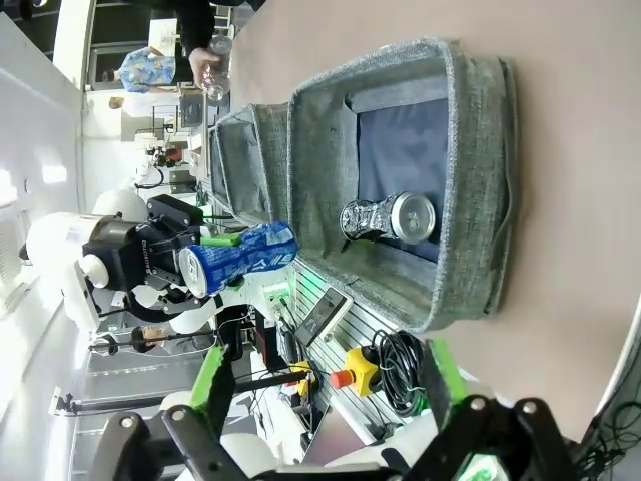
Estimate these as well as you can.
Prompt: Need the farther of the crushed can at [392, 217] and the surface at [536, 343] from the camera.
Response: crushed can at [392, 217]

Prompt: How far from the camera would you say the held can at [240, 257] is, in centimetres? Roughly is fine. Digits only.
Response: 37

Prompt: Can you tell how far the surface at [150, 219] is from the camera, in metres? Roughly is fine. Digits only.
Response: 0.38

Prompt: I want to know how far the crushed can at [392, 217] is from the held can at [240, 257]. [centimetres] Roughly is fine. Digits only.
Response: 16

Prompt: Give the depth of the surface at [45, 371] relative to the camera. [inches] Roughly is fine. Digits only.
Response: 105

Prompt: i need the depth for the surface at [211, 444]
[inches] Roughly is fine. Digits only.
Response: 3

